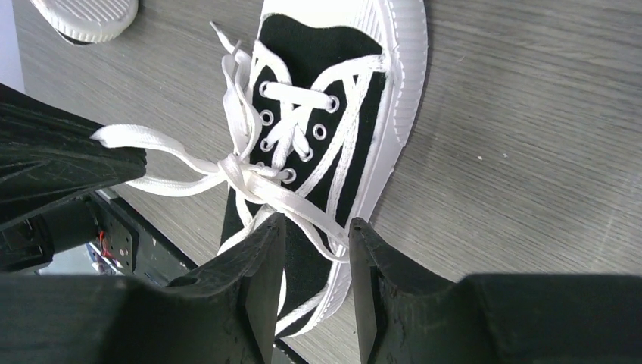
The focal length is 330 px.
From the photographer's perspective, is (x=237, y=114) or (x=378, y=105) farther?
(x=237, y=114)

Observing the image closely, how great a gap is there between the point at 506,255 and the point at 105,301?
0.190 m

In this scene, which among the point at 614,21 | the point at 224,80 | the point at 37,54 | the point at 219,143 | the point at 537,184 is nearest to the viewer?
the point at 614,21

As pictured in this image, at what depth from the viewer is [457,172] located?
0.180 m

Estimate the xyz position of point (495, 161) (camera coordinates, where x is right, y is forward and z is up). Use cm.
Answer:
(8.9, 16.8, 1.1)

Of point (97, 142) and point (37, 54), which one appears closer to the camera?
point (97, 142)

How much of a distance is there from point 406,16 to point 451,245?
0.126 metres

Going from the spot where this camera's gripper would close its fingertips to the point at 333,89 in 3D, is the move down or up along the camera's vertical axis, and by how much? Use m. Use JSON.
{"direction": "up", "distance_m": 0.063}

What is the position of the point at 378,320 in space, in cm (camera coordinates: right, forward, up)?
(1.1, 6.8, -2.8)

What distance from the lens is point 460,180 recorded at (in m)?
0.180

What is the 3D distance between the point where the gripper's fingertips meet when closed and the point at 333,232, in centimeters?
2.5

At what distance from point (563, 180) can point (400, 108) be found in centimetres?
8.4

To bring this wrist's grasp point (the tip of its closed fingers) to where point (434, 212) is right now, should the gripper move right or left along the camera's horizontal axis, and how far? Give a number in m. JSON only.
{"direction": "right", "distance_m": 0.069}

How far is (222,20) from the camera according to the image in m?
0.248

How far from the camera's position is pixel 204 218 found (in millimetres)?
326

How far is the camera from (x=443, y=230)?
0.632 ft

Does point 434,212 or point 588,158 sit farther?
point 434,212

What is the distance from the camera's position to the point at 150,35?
0.994ft

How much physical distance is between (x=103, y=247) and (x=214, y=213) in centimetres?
25.9

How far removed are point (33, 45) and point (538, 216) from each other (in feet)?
2.065

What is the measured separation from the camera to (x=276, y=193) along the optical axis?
162 mm

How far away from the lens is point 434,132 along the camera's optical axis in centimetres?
18.1

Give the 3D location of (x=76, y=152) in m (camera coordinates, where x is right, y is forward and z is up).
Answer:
(-0.099, 0.130, 0.012)

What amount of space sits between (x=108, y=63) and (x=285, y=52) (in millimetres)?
288

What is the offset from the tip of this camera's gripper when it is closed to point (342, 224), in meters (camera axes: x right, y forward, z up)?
(0.014, 0.029, -0.005)

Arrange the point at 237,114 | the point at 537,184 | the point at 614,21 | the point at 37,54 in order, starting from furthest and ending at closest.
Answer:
the point at 37,54
the point at 237,114
the point at 537,184
the point at 614,21

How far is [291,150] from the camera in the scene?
181 mm
